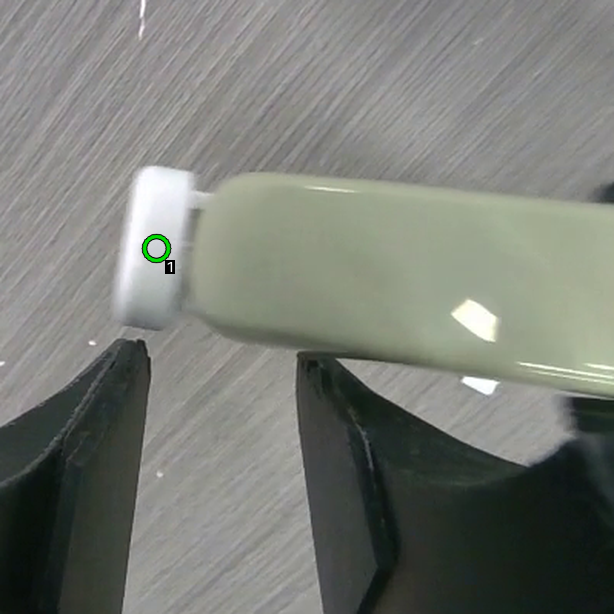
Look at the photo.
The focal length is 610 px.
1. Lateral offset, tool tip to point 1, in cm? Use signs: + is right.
-0.9
